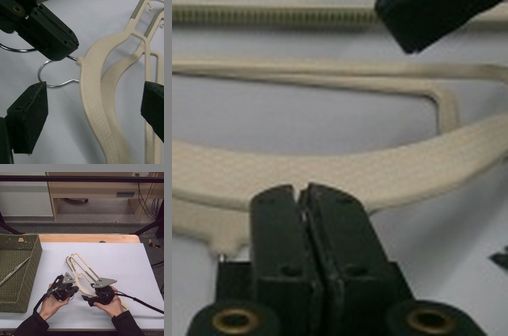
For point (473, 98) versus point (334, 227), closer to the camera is point (334, 227).
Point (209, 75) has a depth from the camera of 20.3 centimeters.
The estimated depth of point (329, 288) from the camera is 8.0 centimeters.
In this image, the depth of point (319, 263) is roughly 8.5 centimeters.
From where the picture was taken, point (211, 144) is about 18.9 centimeters away.
